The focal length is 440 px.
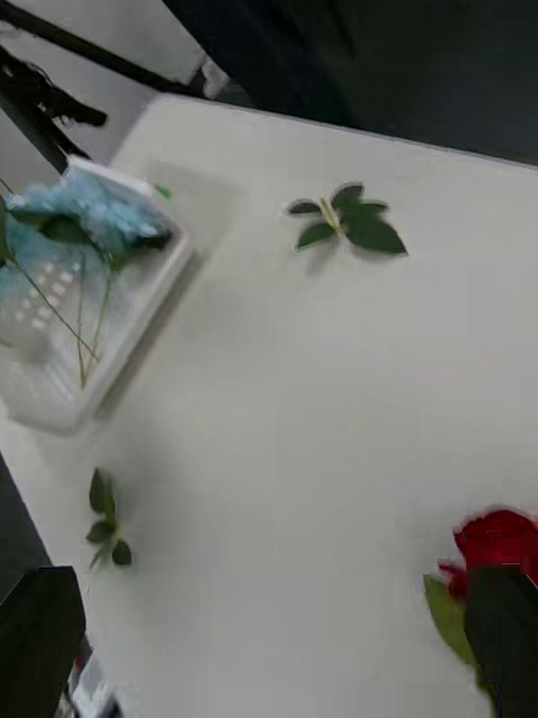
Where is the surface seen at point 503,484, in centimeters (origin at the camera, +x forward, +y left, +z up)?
(36.0, -19.8, -10.2)

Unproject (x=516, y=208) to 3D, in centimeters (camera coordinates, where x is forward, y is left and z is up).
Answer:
(42.2, -24.5, 14.8)

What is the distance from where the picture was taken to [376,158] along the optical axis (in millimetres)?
532

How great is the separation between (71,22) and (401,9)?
1.262 meters

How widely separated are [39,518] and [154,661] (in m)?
0.304

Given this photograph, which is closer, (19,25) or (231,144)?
(231,144)

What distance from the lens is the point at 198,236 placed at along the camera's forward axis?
670 millimetres

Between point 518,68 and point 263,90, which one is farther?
point 518,68

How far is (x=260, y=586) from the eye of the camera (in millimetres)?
447

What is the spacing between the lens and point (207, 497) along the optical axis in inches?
20.28

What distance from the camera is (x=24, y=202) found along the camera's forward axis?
626 mm

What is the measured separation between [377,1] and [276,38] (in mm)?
1106

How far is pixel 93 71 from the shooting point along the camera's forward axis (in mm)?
1824

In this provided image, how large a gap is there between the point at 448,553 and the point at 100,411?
51.3cm

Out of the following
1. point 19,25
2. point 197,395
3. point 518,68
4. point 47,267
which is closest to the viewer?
point 197,395

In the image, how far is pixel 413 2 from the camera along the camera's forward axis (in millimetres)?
1597

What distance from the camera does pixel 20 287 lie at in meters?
0.737

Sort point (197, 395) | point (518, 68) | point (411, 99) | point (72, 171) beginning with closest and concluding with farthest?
point (197, 395), point (72, 171), point (518, 68), point (411, 99)

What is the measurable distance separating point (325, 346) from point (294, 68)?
0.834 m

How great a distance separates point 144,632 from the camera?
50.6 centimetres

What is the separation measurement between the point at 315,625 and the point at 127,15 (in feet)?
7.388

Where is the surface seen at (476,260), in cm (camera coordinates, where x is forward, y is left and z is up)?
(42.8, -20.9, 9.7)

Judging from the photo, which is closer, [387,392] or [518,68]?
[387,392]
